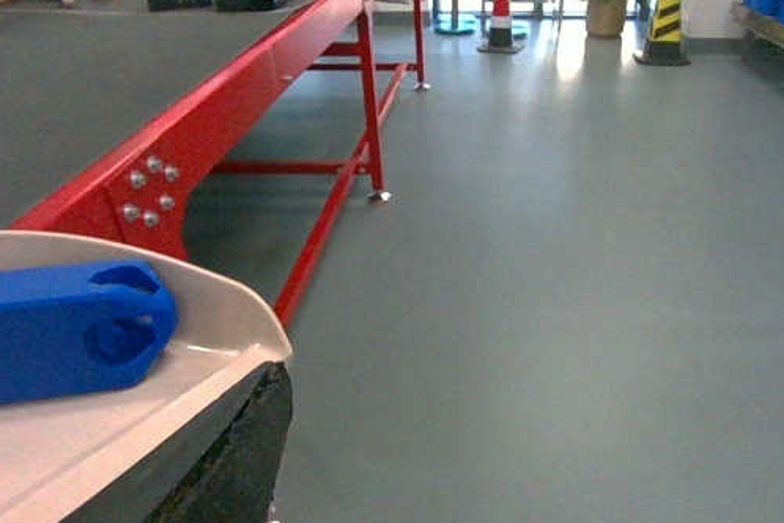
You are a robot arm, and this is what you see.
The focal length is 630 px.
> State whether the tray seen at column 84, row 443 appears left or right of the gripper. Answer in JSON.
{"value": "left"}
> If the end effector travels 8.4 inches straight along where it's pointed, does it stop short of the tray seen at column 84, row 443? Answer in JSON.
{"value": false}
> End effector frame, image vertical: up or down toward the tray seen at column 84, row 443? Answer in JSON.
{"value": "down"}
